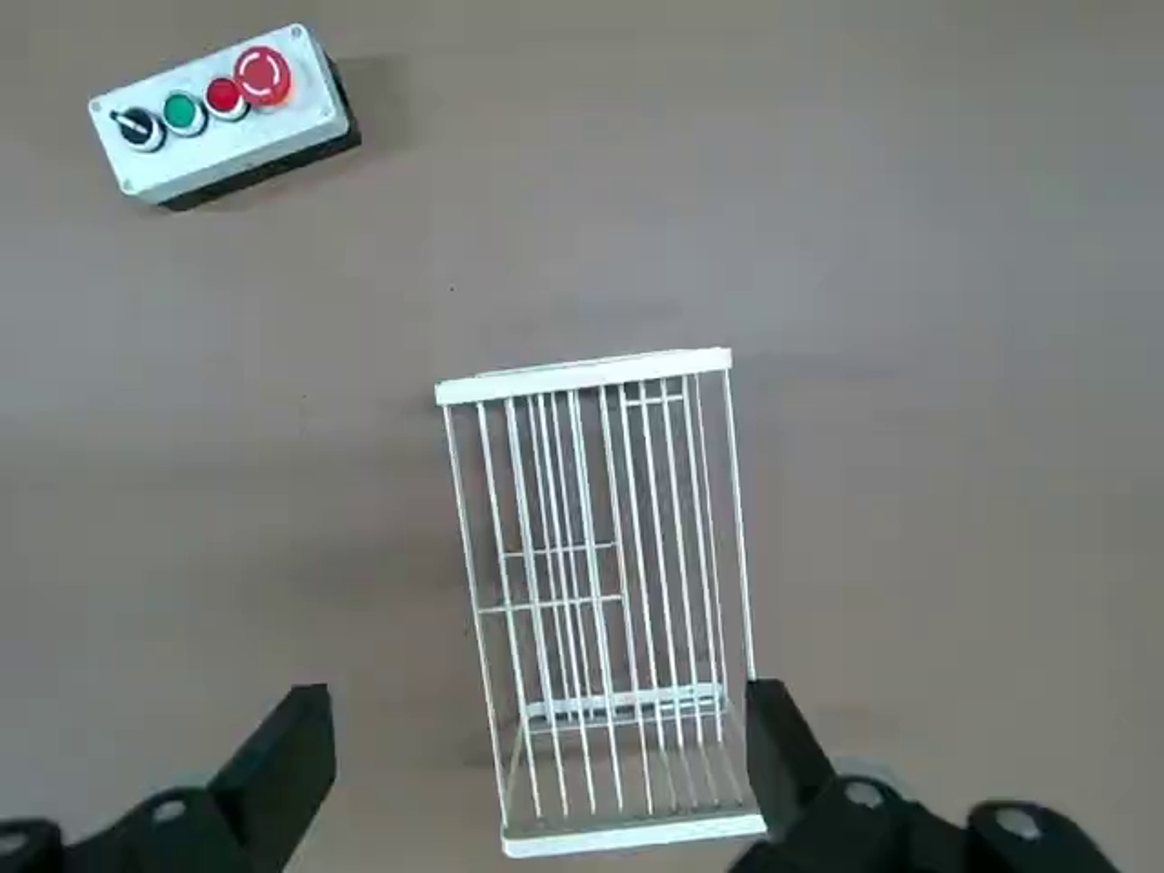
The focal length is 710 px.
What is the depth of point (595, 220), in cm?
57.6
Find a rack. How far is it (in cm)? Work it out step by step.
Pixel: (599, 602)
Edge pixels: (474, 617), (747, 589)
Size in pixels = √((747 − 474)² + (617 − 589)²) = 274 px
True size ≈ 23.9 cm
Distance = focal length × true size ÷ size in pixels = 710 × 23.9 ÷ 274 = 61.9 cm
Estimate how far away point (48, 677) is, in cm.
62.5
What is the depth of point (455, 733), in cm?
62.9
